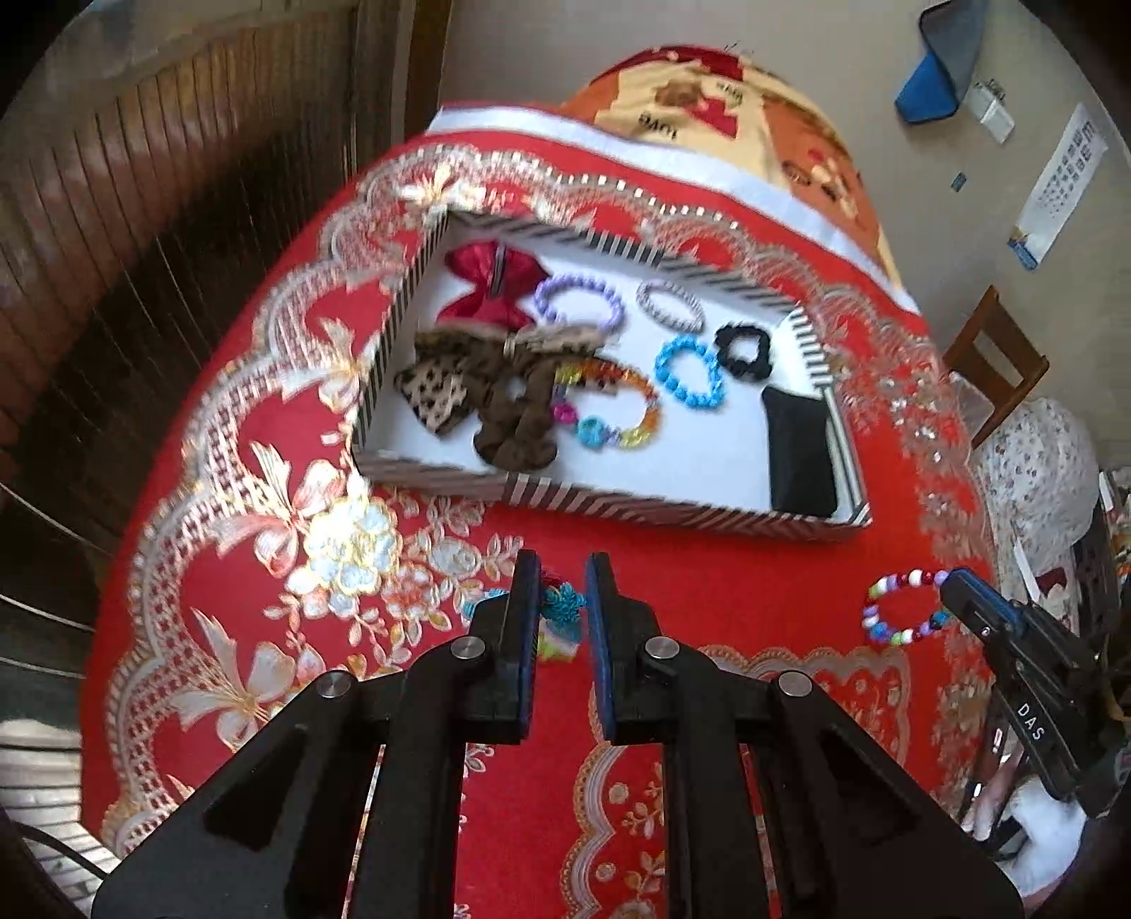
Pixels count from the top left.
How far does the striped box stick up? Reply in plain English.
Its top is 3.3 centimetres up.
